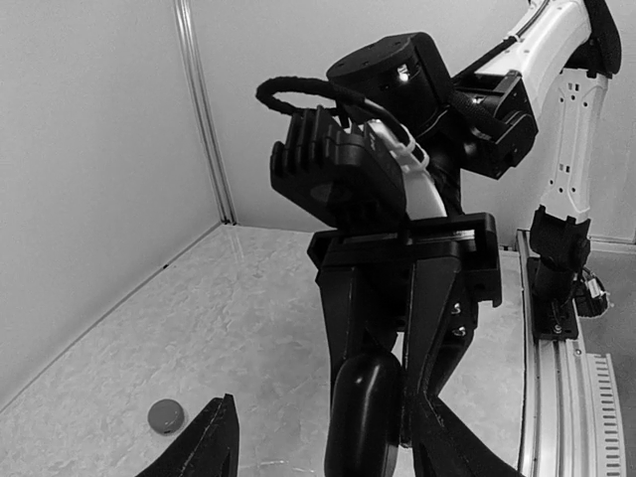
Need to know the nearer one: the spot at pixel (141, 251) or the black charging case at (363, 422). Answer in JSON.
{"estimate": "black charging case at (363, 422)"}
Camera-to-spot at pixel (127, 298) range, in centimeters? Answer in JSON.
{"estimate_cm": 66.4}
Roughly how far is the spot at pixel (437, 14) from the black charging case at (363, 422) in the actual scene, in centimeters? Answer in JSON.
{"estimate_cm": 66.1}
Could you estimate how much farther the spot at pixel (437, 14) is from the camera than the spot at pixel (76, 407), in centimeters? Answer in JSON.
{"estimate_cm": 13.3}
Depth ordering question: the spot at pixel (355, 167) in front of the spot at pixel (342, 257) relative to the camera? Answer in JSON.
{"estimate": true}
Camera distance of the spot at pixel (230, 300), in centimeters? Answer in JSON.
{"estimate_cm": 59.5}
